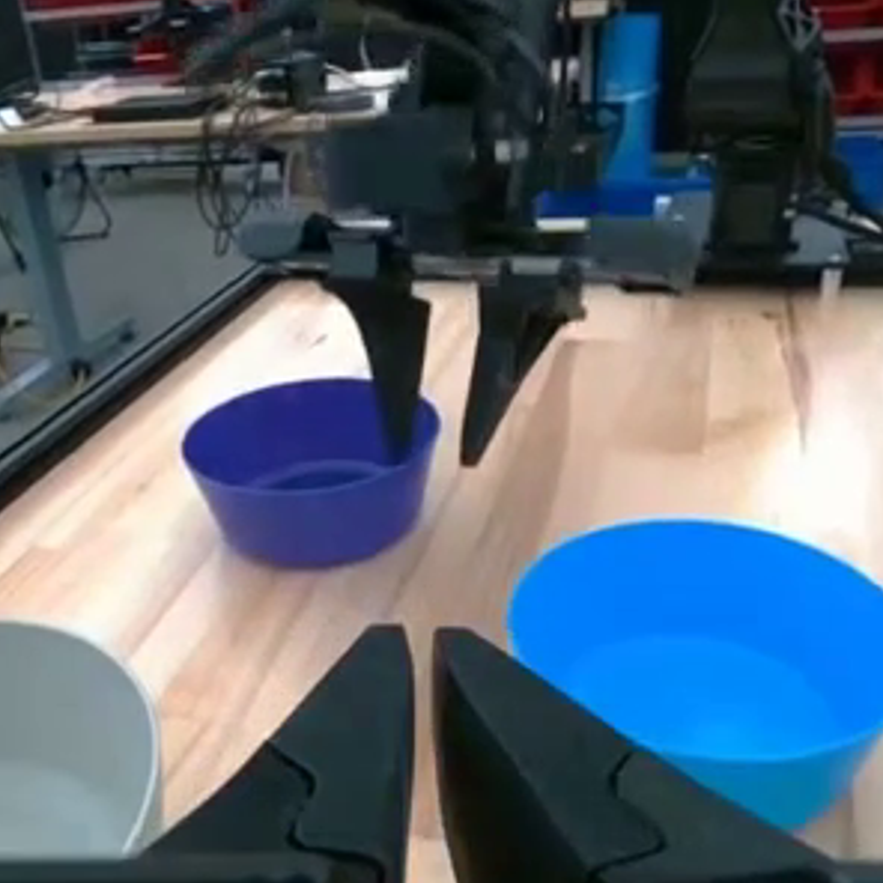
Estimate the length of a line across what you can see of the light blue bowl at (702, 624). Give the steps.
Real size ≈ 11.5 cm
Opposite edges: (563, 544), (876, 735)
Apparent size = √((876 - 563)² + (735 - 544)²) = 367 px
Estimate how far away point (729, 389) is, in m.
0.567
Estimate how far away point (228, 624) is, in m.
0.416
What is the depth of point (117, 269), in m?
3.793
